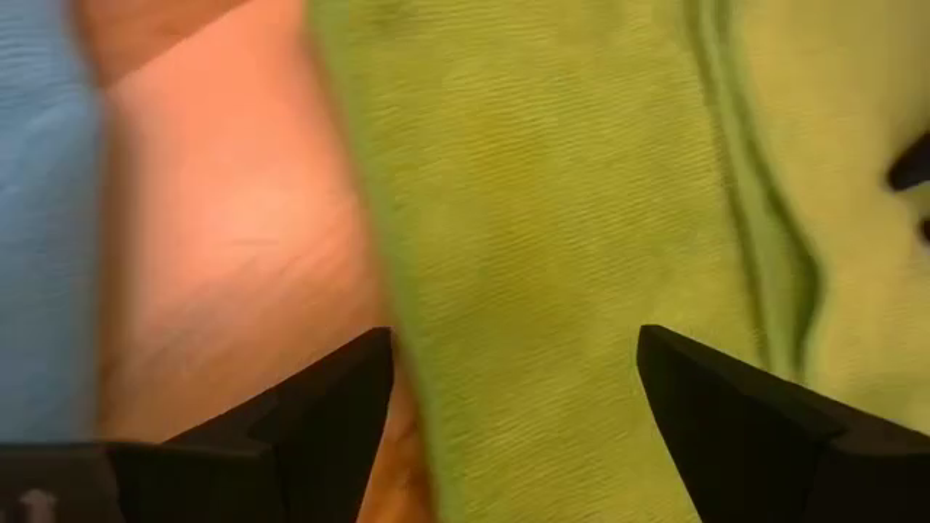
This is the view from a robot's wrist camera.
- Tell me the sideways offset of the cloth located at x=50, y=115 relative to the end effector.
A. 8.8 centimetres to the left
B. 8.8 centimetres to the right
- A.
